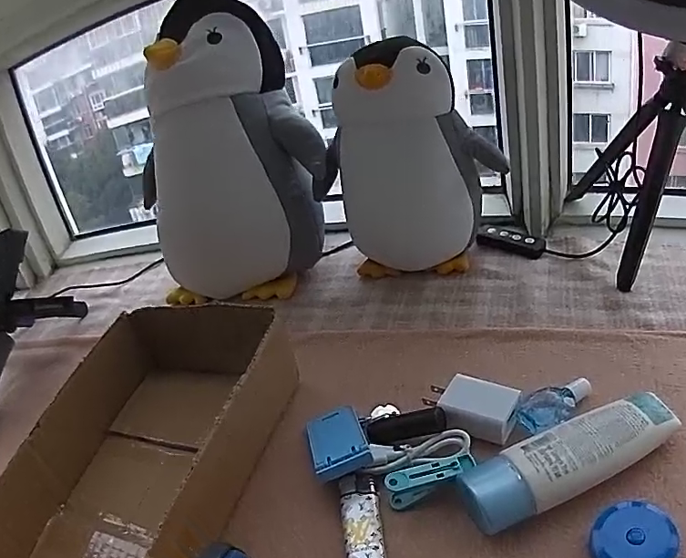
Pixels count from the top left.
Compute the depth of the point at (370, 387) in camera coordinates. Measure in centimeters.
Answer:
40.6
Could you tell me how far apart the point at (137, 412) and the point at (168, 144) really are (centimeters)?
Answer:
24.1
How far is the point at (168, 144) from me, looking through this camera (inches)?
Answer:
20.0
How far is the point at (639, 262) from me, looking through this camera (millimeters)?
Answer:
425
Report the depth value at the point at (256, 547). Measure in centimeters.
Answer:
31.4
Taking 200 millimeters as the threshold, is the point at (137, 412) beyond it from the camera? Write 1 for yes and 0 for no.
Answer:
1
